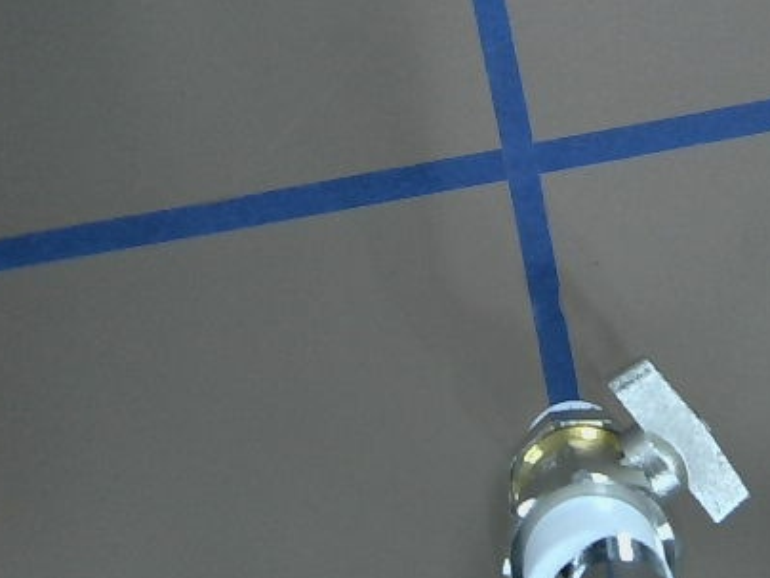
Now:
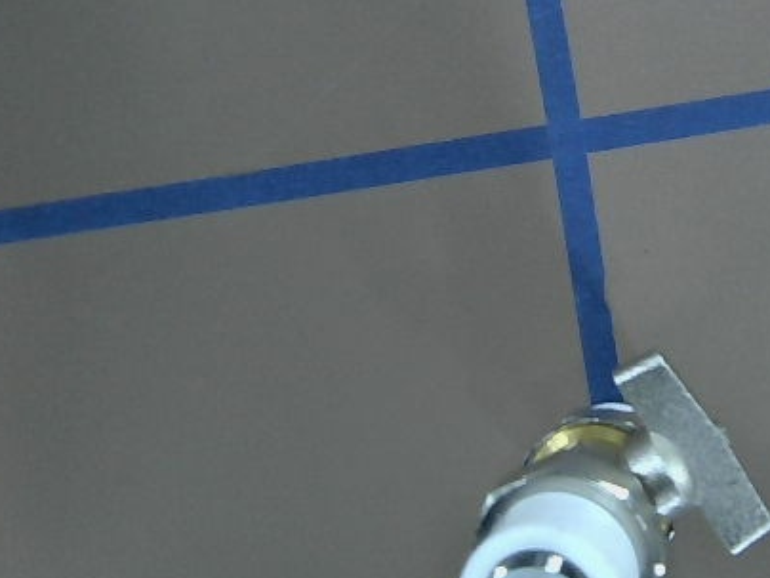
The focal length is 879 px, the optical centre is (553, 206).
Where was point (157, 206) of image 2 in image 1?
[139, 234]
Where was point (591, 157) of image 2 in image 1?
[544, 177]
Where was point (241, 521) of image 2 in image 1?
[226, 526]
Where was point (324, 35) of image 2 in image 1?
[292, 70]
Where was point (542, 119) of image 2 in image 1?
[497, 143]
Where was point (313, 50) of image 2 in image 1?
[282, 84]
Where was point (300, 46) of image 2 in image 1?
[270, 81]
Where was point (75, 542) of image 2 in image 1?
[70, 550]
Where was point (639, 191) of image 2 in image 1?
[589, 208]
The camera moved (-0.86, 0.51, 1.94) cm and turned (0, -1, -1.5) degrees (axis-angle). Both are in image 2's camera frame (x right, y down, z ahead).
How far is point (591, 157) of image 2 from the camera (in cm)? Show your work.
Same point in image 1: (544, 177)
Lens distortion: small
With the camera's turn undone = (544, 177) rotated by (0, 1, 1.5) degrees = (560, 177)
Shift in x = 560 − 591 = -31 px
Pixels from centre = 560 − 553 = 7 px
Depth = (focal length × move right − pixels from centre × move ahead) ÷ shift = (879 × (-0.86) − 7 × 1.94) ÷ (-31) = (-755.94 − 13.58) ÷ (-31) = -769.52 ÷ (-31) = 24.8 cm
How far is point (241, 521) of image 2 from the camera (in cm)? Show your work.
Same point in image 1: (226, 526)
Lens distortion: small
With the camera's turn undone = (226, 526) rotated by (0, 1, 1.5) degrees = (235, 516)
Shift in x = 235 − 241 = -6 px, too small to triangulate
Depth ≈ 26.2 cm
